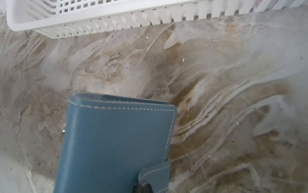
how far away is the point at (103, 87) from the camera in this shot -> 6.1 inches
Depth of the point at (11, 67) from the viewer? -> 7.9 inches
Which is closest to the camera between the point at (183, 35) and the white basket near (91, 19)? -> the white basket near (91, 19)
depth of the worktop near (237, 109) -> 4.8 inches
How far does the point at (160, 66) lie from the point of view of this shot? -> 5.6 inches
